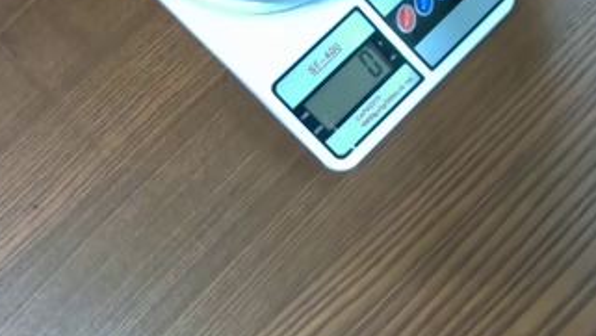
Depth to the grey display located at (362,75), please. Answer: The camera's distance to the grey display located at (362,75) comes out to 0.330 m.
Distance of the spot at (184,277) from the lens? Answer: Seen from the camera, the spot at (184,277) lies at a depth of 0.334 m.
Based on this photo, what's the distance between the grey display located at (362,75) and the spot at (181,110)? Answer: The real-world distance between the grey display located at (362,75) and the spot at (181,110) is approximately 0.104 m.
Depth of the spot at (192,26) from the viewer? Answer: From where the picture was taken, the spot at (192,26) is about 0.332 m away.
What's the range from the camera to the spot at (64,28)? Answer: The camera sees the spot at (64,28) at a depth of 0.356 m.
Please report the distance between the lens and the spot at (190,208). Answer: The distance from the camera to the spot at (190,208) is 0.340 m.
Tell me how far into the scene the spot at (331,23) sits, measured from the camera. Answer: The camera's distance to the spot at (331,23) comes out to 0.331 m.
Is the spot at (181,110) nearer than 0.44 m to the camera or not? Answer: yes
